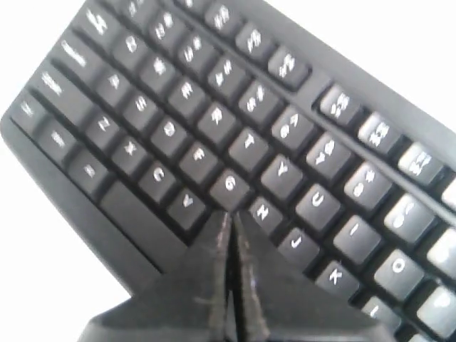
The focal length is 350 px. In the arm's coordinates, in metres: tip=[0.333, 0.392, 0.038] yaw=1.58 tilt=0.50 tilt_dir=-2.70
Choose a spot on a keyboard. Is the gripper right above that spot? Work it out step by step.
Keyboard: pixel (167, 112)
Spot straight below the gripper: (246, 241)
Offset right in the image ≈ -0.040 m
Offset up in the image ≈ 0.058 m
Image right, in the arm's axes = (cos(yaw), sin(yaw)) = (cos(1.58), sin(1.58)) = (-0.009, 1.000)
Image up, in the arm's axes = (-sin(yaw), cos(yaw)) = (-1.000, -0.009)
Move = offset right × image right + offset up × image up = -0.040 × (-0.009, 1.000) + 0.058 × (-1.000, -0.009) = (-0.058, -0.041) m
New position = tip + move = (0.333, 0.392) + (-0.058, -0.041) = (0.275, 0.351) m
Length of the move = √((-0.058)² + (-0.041)²) = 0.071 m
Lined up (within 0.02 m)? 0.071 ≥ 0.02, so no
